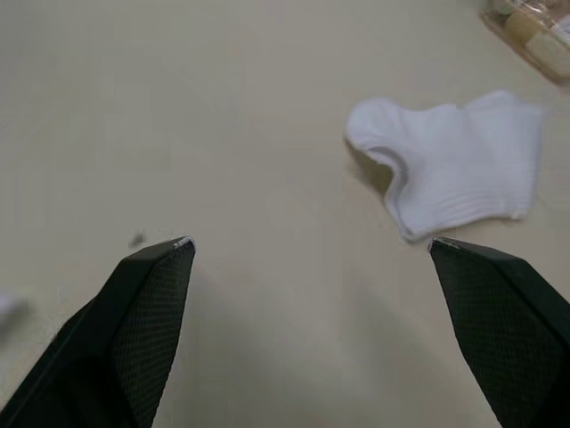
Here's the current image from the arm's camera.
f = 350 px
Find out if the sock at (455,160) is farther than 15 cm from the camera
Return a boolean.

True

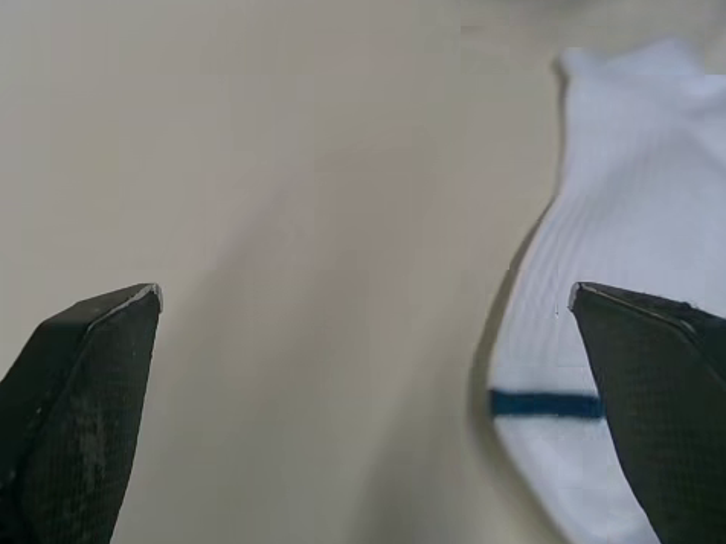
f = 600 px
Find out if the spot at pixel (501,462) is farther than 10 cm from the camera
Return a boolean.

True

